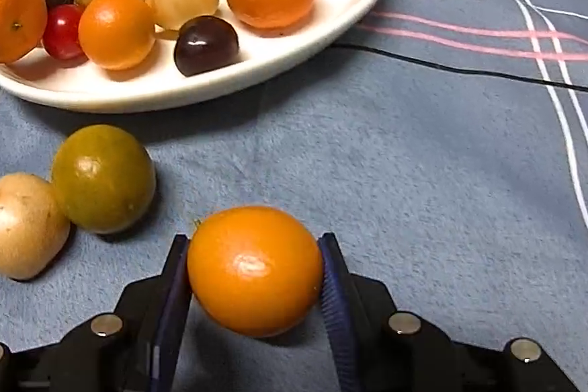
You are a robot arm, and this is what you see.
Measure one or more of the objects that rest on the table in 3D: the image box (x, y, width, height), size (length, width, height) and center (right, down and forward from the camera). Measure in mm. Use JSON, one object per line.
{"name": "green citrus fruit", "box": [50, 125, 106, 109], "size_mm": [34, 34, 30], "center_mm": [-65, -1, 137]}

